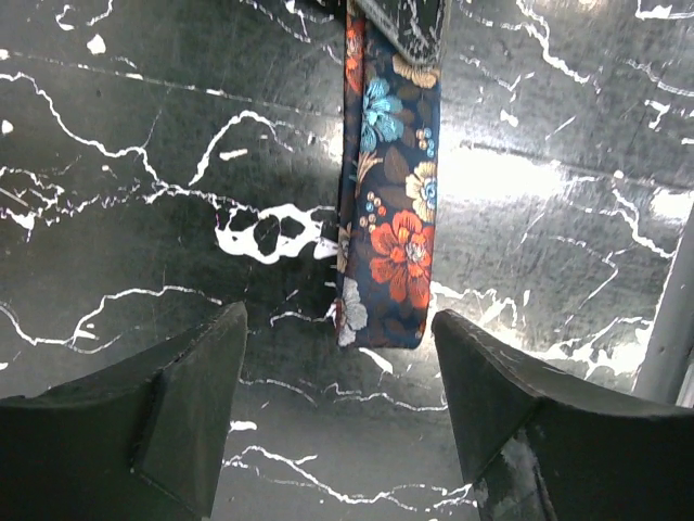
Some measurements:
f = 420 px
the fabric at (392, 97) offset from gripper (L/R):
right by 17 mm
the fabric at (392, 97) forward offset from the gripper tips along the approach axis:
65 mm
